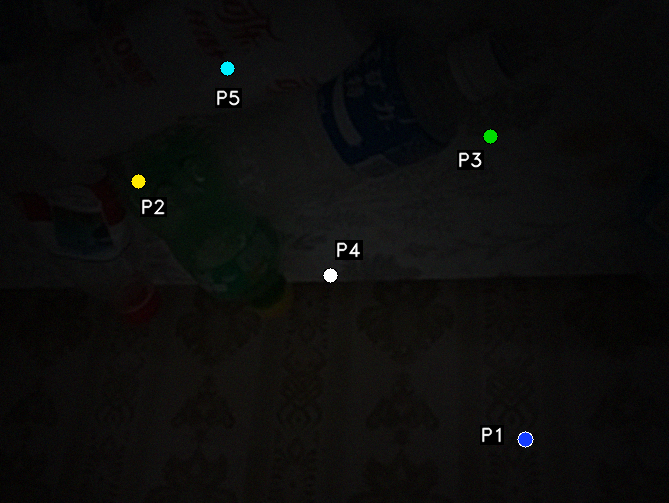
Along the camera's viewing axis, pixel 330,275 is 27 inches out.
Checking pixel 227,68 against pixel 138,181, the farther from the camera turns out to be pixel 138,181.
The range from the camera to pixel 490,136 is 22 inches.
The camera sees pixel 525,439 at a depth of 25 inches.
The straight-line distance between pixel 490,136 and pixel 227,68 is 7 inches.
